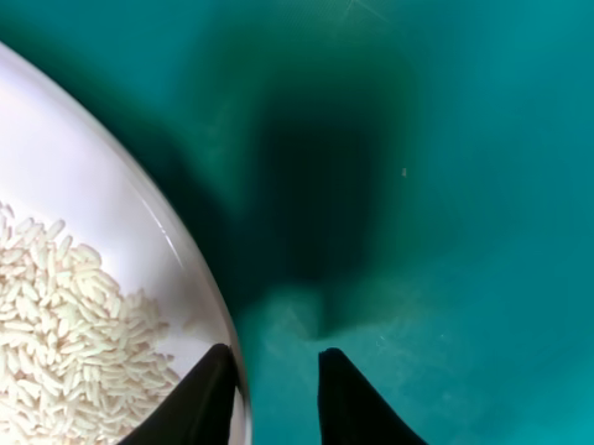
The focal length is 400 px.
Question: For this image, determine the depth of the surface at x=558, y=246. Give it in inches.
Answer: About 3.8 in.

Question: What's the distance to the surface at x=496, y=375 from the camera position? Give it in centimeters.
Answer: About 10.9 cm.

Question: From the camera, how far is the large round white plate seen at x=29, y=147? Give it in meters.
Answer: About 0.088 m.

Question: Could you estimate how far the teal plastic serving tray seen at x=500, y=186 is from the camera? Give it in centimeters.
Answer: About 9.3 cm.

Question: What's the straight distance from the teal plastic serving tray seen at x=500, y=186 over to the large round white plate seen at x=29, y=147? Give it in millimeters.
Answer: About 107 mm.

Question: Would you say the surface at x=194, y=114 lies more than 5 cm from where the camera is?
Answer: Yes.

